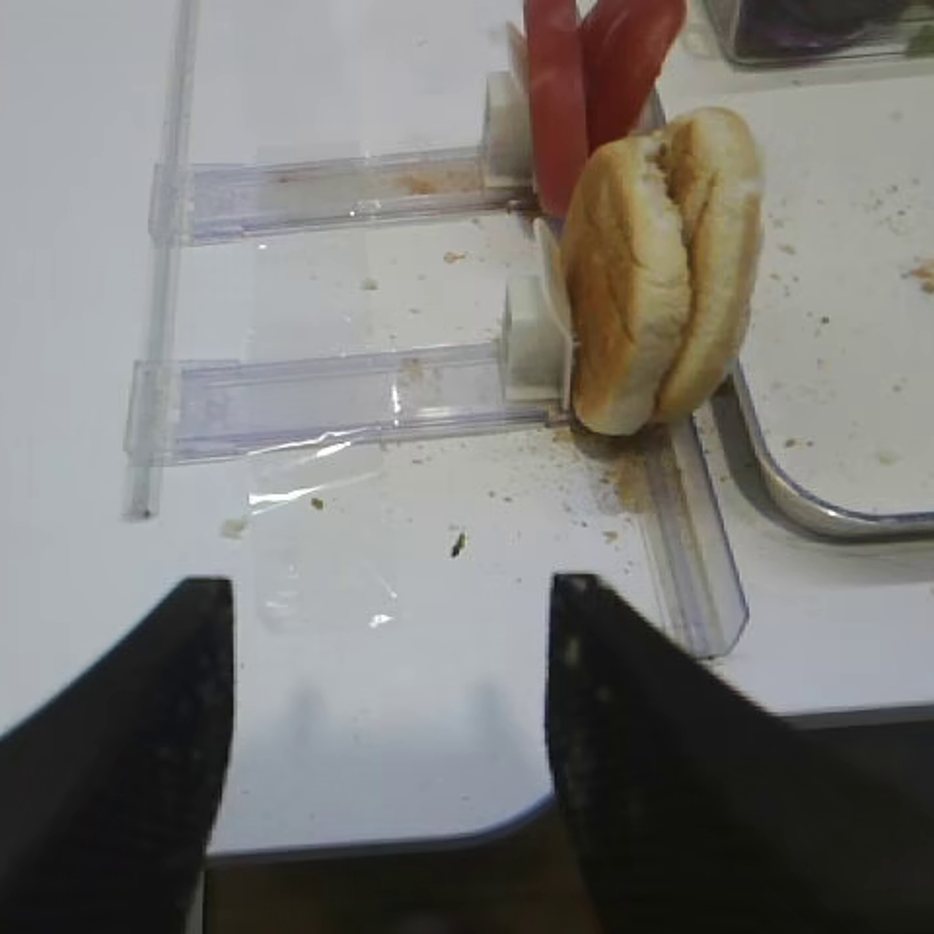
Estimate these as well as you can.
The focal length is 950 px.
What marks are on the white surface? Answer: It is dotted with crumbs and small brown and dark specks.
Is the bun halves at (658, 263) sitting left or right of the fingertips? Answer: right
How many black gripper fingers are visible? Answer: Two
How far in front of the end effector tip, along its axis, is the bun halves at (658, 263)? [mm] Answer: 144
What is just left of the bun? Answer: A white block on a clear plastic strip is just left of the bun.
